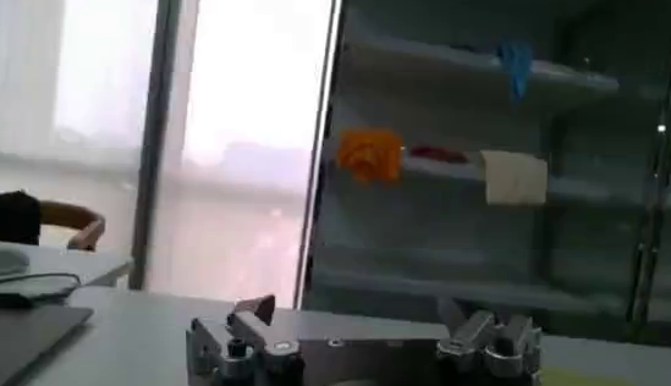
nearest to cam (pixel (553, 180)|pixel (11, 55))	pixel (553, 180)
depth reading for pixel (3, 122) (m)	1.68
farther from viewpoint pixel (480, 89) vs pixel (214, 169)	pixel (214, 169)
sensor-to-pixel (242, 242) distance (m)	1.74
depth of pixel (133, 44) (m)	1.70
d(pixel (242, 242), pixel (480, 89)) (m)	1.13
